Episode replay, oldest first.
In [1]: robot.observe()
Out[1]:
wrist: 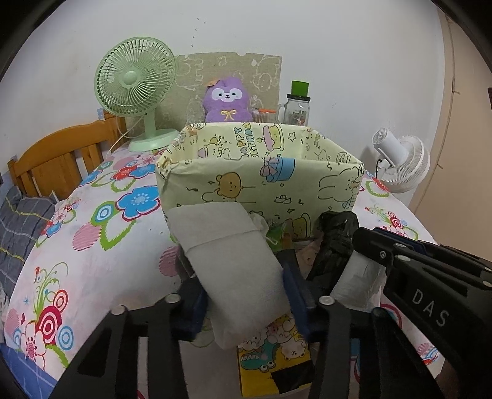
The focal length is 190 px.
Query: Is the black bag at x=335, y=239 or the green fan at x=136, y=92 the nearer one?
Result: the black bag
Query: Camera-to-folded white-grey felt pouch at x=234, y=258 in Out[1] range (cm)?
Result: 10.8 cm
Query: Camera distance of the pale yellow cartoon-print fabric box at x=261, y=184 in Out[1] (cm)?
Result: 15.6 cm
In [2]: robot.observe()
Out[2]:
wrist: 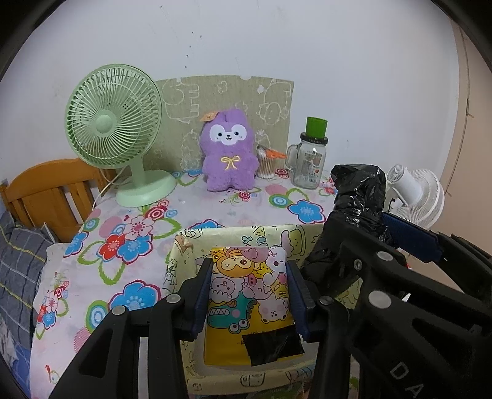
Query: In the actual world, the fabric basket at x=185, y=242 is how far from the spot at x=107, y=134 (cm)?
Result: 26.2 cm
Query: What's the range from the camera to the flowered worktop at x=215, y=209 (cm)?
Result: 40.5 cm
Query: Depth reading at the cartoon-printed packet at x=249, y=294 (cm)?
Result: 9.7 cm
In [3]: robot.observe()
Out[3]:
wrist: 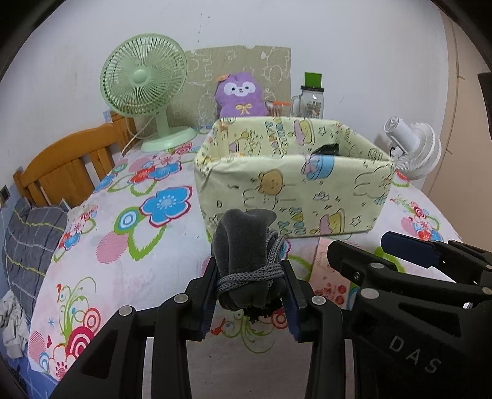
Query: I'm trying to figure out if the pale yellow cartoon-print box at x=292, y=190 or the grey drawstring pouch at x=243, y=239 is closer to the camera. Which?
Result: the grey drawstring pouch
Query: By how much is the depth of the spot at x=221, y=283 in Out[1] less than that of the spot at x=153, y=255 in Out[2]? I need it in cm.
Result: 19.1 cm
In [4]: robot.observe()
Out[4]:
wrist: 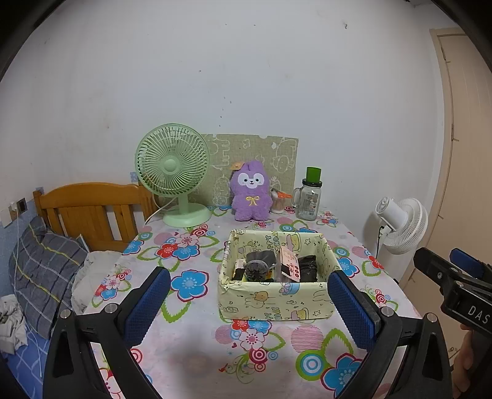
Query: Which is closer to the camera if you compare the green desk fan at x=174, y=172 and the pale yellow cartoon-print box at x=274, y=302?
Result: the pale yellow cartoon-print box
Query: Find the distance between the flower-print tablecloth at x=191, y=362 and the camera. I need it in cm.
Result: 21.1 cm
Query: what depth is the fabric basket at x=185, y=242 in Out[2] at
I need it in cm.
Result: 19.5 cm
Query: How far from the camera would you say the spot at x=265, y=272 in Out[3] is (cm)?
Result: 8.7 cm
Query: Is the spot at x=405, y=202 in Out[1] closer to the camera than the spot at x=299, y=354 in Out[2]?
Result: no
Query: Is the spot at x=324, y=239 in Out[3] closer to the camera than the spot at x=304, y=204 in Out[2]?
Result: yes
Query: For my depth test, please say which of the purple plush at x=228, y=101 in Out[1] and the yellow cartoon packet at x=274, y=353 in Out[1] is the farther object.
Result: the purple plush
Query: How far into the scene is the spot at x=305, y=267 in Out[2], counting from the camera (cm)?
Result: 12.2 cm
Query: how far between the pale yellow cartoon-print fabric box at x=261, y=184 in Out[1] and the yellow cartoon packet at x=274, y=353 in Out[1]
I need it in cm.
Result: 12.9 cm
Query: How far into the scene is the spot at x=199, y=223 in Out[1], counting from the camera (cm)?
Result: 11.2 cm
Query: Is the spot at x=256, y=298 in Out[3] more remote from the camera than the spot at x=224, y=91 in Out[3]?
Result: no
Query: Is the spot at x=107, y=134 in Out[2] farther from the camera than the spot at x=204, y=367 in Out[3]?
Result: yes
